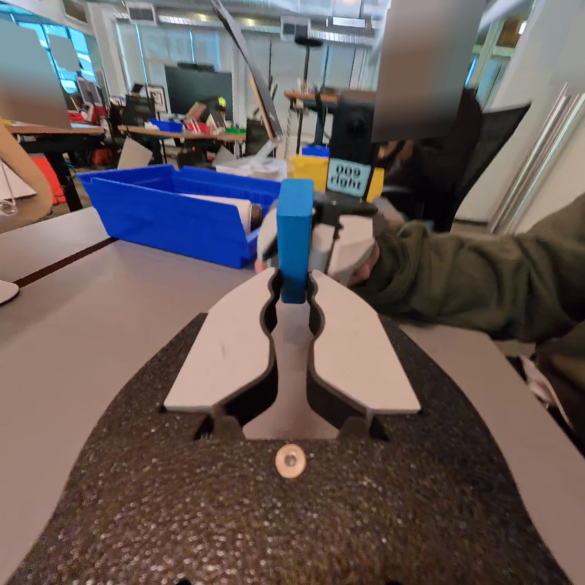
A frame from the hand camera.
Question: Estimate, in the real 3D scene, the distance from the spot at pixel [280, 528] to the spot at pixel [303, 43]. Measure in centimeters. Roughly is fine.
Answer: about 465 cm

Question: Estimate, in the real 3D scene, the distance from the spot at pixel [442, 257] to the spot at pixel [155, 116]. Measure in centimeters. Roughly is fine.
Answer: about 454 cm

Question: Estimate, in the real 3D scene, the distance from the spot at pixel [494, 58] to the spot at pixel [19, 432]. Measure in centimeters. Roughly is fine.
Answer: about 604 cm

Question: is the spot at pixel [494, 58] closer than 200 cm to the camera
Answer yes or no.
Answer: no

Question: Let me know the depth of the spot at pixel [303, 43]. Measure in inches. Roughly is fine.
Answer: about 128 in

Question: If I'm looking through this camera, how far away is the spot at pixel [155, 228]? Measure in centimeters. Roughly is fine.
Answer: about 39 cm

